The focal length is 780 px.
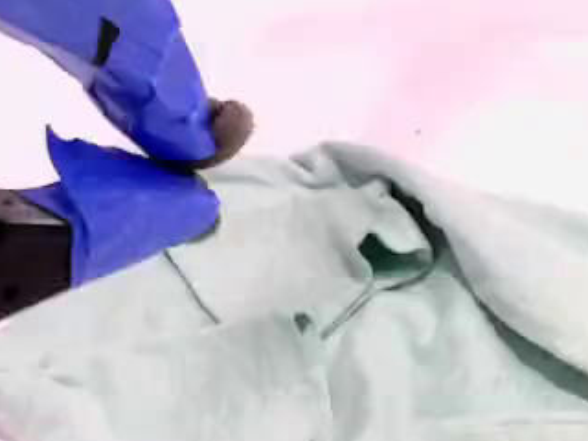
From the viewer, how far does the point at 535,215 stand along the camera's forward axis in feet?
0.658

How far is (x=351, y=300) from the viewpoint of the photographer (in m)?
0.208

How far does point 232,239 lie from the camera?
0.229m

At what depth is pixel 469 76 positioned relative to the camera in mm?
242

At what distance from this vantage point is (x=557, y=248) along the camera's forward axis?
0.639 feet

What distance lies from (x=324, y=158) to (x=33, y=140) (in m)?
0.128

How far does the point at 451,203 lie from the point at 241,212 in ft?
0.211

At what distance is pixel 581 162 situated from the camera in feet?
0.695

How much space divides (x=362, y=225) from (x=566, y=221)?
5.2 cm

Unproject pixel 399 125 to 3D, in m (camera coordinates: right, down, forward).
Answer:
(0.032, -0.032, 0.241)

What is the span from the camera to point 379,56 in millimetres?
260

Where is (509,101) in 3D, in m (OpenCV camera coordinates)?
(0.063, -0.038, 0.232)

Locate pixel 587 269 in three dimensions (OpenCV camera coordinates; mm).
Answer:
(70, 13, 191)

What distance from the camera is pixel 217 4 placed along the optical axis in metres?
0.302

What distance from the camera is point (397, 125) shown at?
0.241 meters
